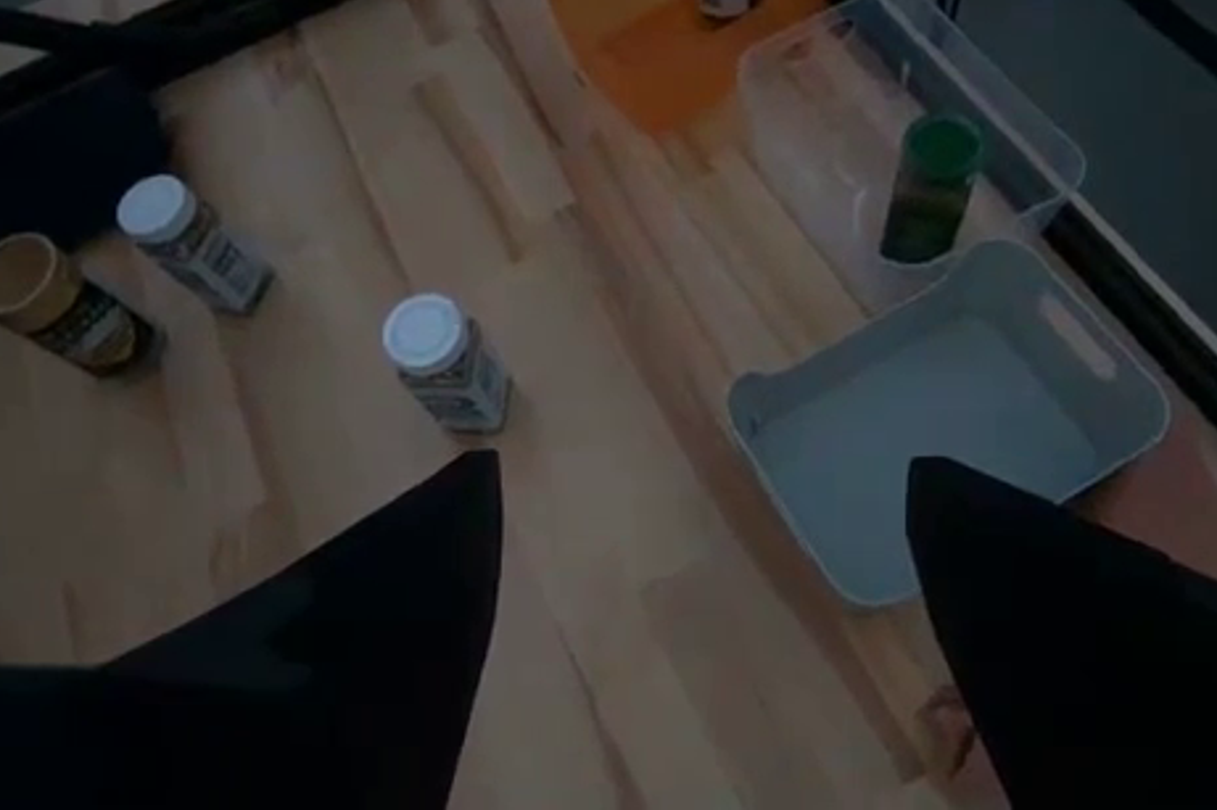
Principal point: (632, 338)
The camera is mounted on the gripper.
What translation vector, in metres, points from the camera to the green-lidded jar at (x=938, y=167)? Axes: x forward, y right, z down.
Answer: (0.471, 0.163, -0.096)
